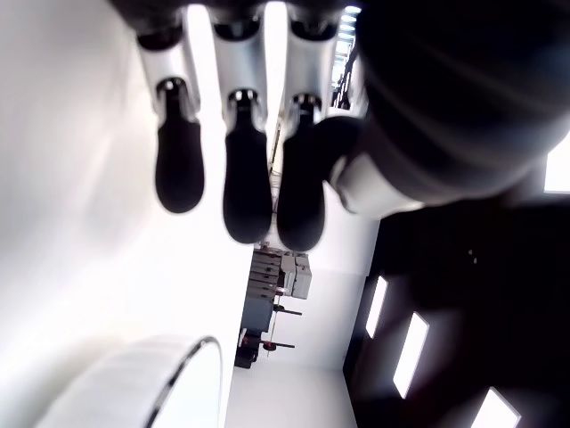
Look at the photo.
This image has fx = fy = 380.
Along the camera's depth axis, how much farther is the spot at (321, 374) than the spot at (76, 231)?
The spot at (321, 374) is 3.24 meters farther back.
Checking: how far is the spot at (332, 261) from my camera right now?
Depth: 3.22 meters.
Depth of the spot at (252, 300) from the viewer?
The camera is 2.50 meters from the spot at (252, 300).
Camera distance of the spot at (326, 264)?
That's 3.22 meters.
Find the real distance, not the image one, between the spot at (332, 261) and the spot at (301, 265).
About 0.52 meters apart.
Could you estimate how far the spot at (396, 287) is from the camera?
3.02 meters from the camera.
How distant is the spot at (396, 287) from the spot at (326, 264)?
roughly 0.65 meters
